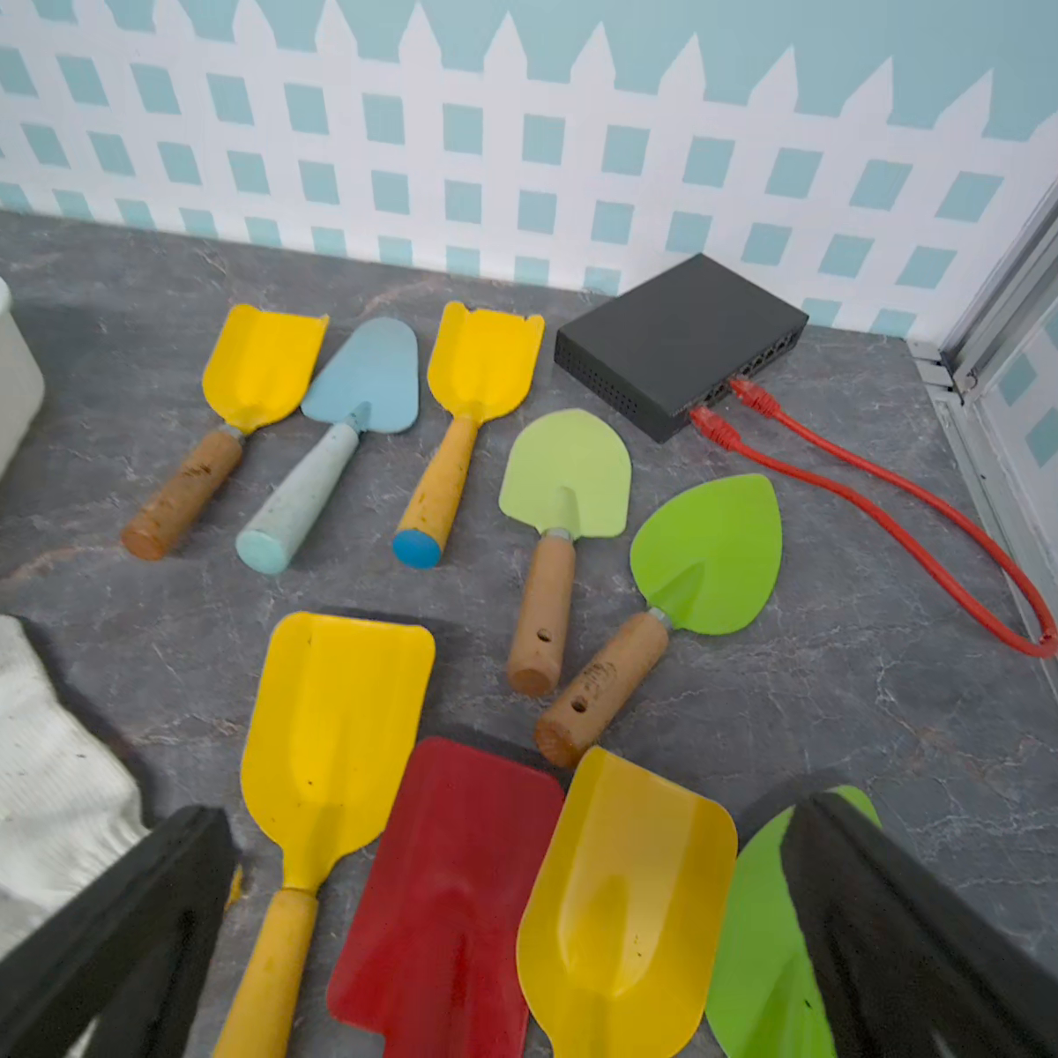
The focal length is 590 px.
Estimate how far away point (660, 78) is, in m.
0.410
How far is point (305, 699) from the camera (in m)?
0.261
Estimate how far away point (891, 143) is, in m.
0.415
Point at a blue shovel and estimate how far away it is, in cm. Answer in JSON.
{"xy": [360, 381], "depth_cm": 39.0}
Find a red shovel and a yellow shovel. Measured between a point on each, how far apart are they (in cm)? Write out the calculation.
Red shovel: at (454, 880), depth: about 23.0 cm
Yellow shovel: at (627, 899), depth: about 21.9 cm
Gap in the image plane: about 6.5 cm
Depth gap = 23.0 - 21.9 = 1.1 cm
Distance = sqrt(gap in the image plane^2 + depth gap^2) = sqrt(6.5^2 + 1.1^2) = 6.6 cm
